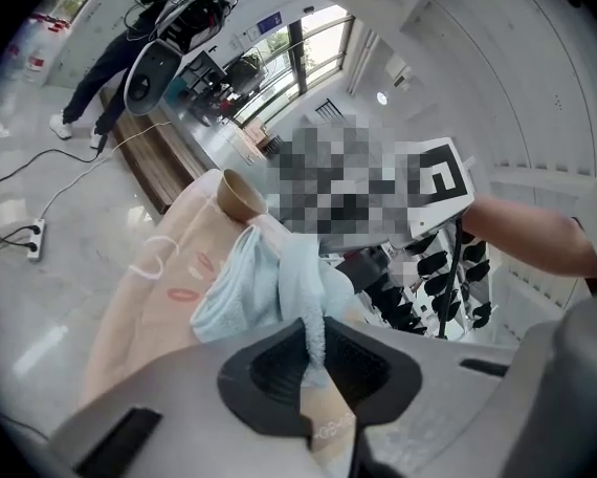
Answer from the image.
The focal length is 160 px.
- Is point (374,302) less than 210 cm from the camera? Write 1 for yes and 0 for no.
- 1
